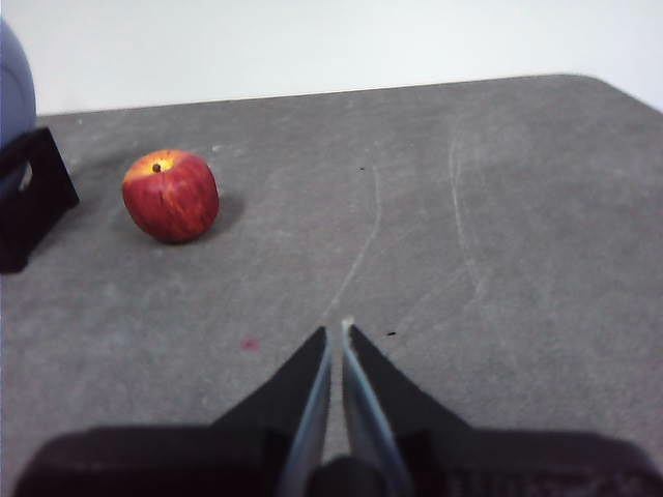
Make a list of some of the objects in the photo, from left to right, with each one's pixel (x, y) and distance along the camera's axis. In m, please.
blue ball: [18, 114], 0.402 m
black plastic stand: [26, 215], 0.396 m
red apple: [172, 196], 0.358 m

